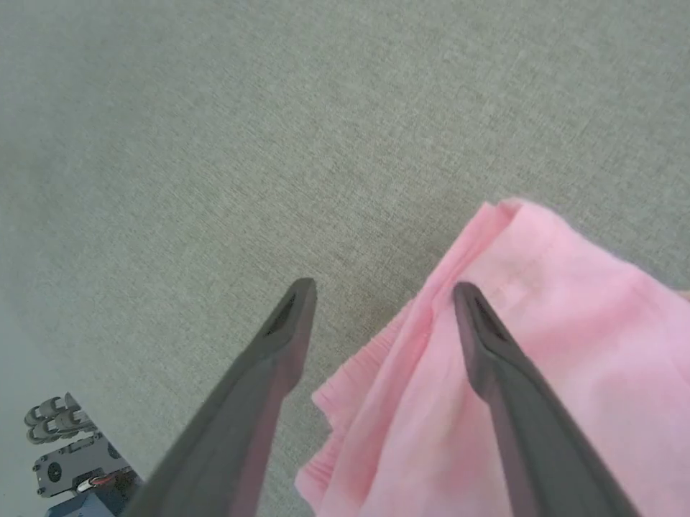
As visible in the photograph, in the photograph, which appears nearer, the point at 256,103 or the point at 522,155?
the point at 522,155

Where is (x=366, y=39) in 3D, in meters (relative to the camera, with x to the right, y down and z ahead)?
(0.011, -0.112, 0.179)

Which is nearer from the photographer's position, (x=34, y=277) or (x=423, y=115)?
(x=423, y=115)

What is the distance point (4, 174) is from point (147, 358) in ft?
0.582

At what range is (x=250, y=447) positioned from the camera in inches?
2.53

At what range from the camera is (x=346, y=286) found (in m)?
0.162

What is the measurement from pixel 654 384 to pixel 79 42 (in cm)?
36.7

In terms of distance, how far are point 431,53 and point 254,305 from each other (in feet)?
0.491

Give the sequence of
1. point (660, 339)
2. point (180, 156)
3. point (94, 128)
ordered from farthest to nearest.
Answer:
point (94, 128) > point (180, 156) > point (660, 339)

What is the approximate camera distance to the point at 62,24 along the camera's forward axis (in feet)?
0.835

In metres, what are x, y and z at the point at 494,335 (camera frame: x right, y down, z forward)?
(0.036, 0.019, 0.084)

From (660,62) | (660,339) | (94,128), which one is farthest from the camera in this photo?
(94,128)

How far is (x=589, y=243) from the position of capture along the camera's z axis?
12.7cm

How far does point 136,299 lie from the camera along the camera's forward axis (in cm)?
19.9

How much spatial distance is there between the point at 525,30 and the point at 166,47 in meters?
0.202

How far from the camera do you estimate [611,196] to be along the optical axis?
13.6 cm

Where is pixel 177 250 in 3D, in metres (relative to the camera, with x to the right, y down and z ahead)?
(-0.088, -0.004, 0.193)

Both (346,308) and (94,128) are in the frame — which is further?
(94,128)

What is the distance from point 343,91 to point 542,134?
0.096m

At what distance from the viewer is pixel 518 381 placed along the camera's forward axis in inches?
2.82

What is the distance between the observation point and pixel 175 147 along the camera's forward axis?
0.202m

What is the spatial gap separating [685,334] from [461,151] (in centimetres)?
11.0

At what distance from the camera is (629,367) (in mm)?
116
